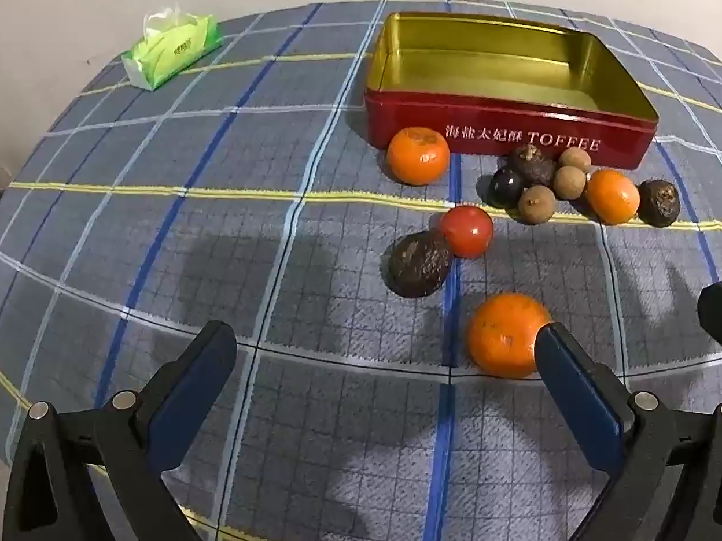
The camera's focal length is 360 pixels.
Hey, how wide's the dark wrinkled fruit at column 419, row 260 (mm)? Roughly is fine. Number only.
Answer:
33
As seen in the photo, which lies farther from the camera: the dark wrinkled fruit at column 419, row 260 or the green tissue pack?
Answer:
green tissue pack
